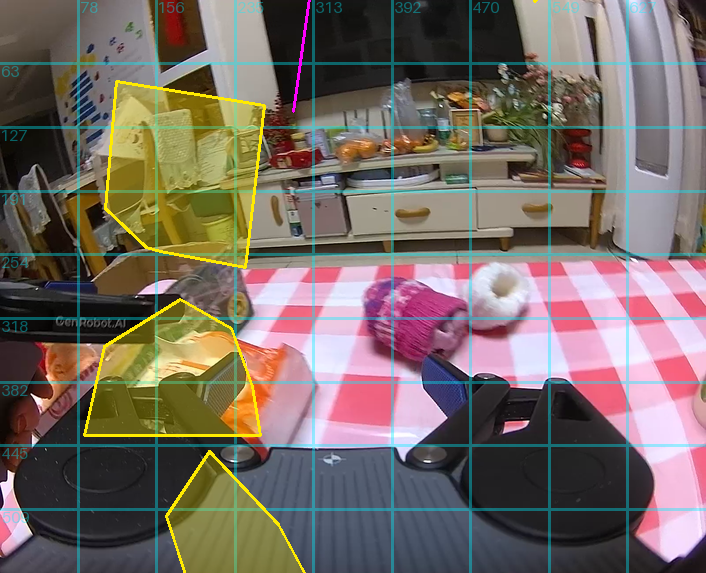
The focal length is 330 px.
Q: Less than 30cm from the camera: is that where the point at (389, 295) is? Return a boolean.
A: false
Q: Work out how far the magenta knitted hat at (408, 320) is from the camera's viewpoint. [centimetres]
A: about 34.4cm
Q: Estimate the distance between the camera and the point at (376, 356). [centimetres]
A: about 38.7cm
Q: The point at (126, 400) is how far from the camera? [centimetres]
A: about 6.8cm
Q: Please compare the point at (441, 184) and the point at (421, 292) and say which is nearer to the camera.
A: the point at (421, 292)
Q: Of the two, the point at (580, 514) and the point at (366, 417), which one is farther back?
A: the point at (366, 417)
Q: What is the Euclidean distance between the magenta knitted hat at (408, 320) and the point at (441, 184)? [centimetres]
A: about 99.0cm
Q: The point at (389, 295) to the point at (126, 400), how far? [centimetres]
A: about 32.1cm
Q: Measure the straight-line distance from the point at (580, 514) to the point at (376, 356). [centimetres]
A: about 35.4cm
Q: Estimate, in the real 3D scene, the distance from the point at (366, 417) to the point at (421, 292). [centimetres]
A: about 14.9cm
